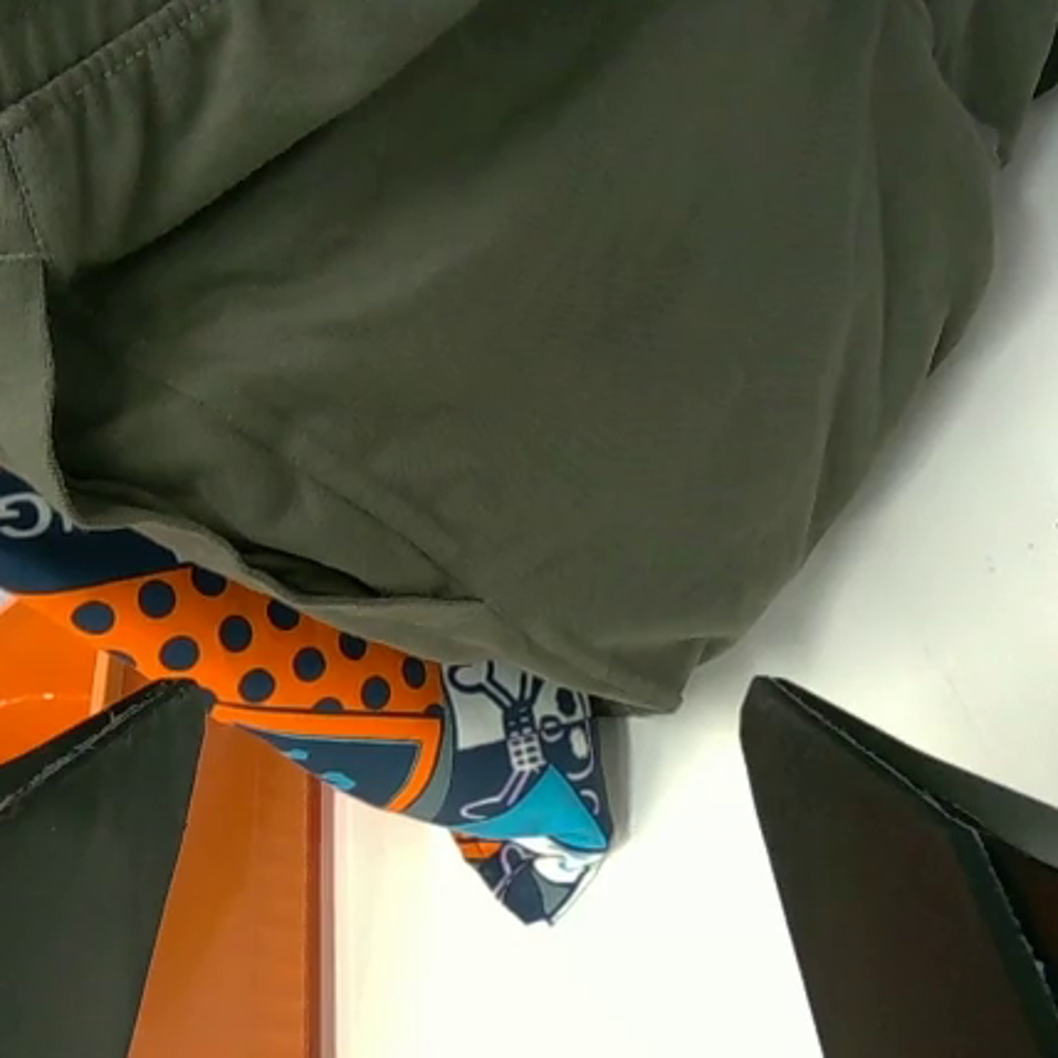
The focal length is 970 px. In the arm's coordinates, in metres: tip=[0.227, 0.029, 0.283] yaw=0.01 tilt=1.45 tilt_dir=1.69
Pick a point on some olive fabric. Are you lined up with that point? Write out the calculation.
Olive fabric: at (488, 312)
Spot straight below the gripper: (1009, 941)
Error right in the image ≈ -0.022 m
Error up in the image ≈ 0.124 m
Image right, in the arm's axes = (cos(yaw), sin(yaw)) = (cos(0.01), sin(0.01)) = (1.000, 0.010)
Image up, in the arm's axes = (-sin(yaw), cos(yaw)) = (-0.010, 1.000)
Move = error right × image right + error up × image up = -0.022 × (1.000, 0.010) + 0.124 × (-0.010, 1.000) = (-0.023, 0.124) m
New position = tip + move = (0.227, 0.029) + (-0.023, 0.124) = (0.204, 0.153) m
Length of the move = √((-0.023)² + 0.124²) = 0.126 m
Lined up (within 0.02 m)? 0.126 ≥ 0.02, so no
